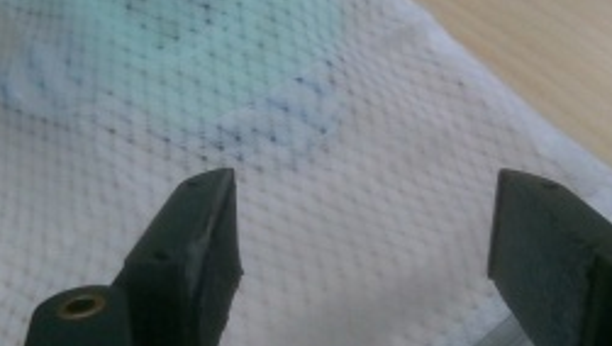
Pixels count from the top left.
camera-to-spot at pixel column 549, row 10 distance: 23.4 centimeters
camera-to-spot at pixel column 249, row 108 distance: 20.5 centimeters
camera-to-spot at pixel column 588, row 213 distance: 8.2 centimeters
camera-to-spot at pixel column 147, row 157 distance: 20.0 centimeters
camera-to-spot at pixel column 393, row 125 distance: 20.6 centimeters
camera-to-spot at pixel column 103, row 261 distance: 18.2 centimeters
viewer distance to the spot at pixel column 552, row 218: 8.1 centimeters
